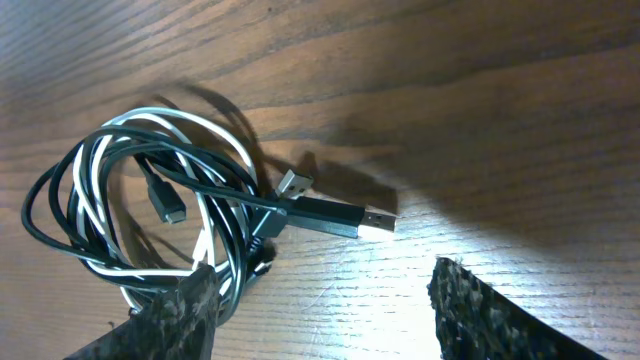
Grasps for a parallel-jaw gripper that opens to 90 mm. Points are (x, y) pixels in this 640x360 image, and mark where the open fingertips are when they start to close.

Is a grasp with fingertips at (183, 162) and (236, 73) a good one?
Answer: Yes

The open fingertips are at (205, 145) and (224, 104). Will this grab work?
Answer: Yes

